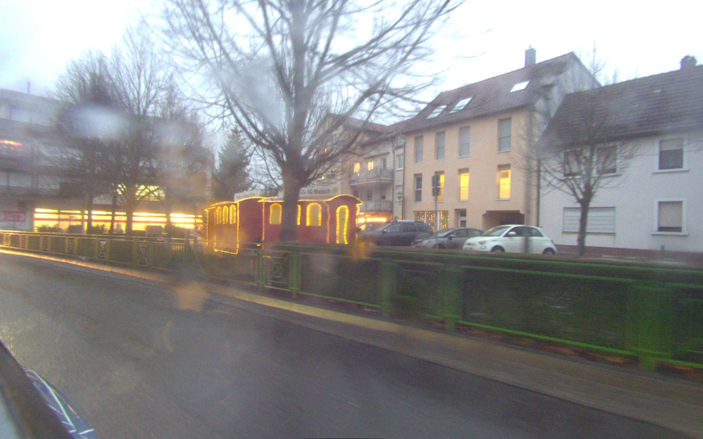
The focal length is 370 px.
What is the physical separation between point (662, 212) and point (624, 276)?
18817mm

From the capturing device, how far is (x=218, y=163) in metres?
23.1

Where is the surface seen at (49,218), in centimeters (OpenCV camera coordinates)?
(-2947, -2, 3628)

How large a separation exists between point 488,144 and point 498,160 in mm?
1306

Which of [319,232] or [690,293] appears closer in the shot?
[690,293]

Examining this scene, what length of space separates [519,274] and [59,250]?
17681mm

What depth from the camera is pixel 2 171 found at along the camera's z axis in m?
33.6

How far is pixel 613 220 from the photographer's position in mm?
19068

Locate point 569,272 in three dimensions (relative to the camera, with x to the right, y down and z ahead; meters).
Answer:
(2.41, 0.57, 3.93)

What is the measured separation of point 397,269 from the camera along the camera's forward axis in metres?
5.38

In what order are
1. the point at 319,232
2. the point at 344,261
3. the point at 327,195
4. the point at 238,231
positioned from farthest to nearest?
the point at 238,231 → the point at 327,195 → the point at 319,232 → the point at 344,261

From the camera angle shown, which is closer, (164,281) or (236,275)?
(236,275)

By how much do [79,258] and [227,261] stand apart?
30.5 feet

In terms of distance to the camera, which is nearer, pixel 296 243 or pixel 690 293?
pixel 690 293

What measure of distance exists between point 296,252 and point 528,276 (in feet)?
12.9

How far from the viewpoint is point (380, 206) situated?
32.1m

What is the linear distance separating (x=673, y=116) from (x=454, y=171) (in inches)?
462

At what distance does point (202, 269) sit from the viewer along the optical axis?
28.6ft

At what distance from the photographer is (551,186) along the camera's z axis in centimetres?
2130

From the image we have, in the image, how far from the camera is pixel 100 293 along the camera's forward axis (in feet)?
25.1

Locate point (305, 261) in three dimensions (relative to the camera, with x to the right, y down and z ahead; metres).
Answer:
(-0.73, 0.75, 6.59)

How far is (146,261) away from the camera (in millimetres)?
11064

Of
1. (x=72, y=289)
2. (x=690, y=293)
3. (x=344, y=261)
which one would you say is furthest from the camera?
(x=72, y=289)
